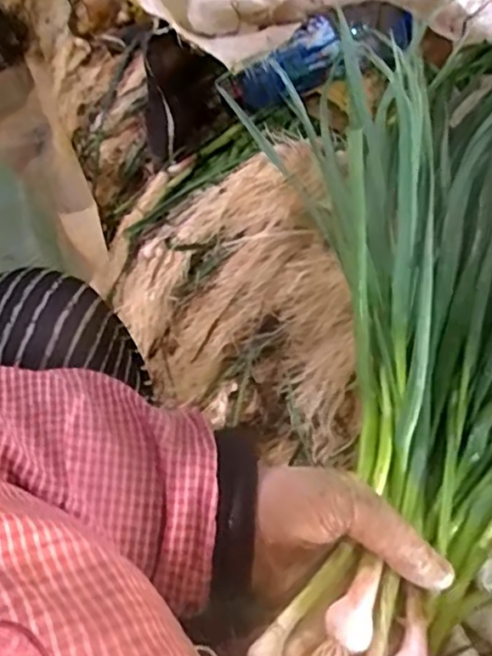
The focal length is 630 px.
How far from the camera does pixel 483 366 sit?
40.2 cm

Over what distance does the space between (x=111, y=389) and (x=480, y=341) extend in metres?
0.229

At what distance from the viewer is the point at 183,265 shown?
65.8 centimetres

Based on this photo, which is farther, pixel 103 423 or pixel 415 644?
pixel 103 423

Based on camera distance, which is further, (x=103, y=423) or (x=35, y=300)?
(x=35, y=300)

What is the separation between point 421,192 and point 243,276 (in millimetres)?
221

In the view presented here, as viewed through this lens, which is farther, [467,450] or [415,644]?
[467,450]

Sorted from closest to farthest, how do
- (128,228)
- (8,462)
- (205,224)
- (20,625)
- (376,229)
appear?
1. (20,625)
2. (8,462)
3. (376,229)
4. (205,224)
5. (128,228)

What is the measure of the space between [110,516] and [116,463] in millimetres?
27

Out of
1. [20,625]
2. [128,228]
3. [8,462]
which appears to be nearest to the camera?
[20,625]

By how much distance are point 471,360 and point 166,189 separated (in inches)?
16.54

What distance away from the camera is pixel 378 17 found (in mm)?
640

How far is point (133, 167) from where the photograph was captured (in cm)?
78.2

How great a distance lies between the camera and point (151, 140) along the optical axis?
698 millimetres

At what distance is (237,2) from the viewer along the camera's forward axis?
0.663 meters

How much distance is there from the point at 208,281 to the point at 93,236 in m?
0.184

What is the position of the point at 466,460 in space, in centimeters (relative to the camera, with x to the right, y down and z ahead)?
(11.8, 6.9, 37.4)

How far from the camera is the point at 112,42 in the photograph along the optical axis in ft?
2.578

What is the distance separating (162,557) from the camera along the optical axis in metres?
0.348

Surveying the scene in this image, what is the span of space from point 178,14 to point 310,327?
1.497 feet

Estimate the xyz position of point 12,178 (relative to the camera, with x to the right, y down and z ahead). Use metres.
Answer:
(-0.410, -0.260, 1.041)

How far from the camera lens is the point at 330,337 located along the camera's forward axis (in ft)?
1.776

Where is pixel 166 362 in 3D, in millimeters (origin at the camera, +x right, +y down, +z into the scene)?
(-89, 35, 695)
